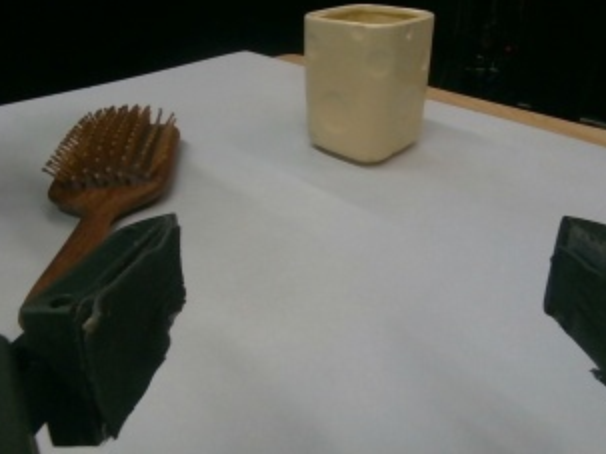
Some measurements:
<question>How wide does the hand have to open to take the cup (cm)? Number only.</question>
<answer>9.6</answer>
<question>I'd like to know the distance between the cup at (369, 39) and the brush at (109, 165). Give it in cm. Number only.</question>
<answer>20.5</answer>
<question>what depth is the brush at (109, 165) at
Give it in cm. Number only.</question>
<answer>31.2</answer>
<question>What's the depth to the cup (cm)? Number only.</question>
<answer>29.9</answer>
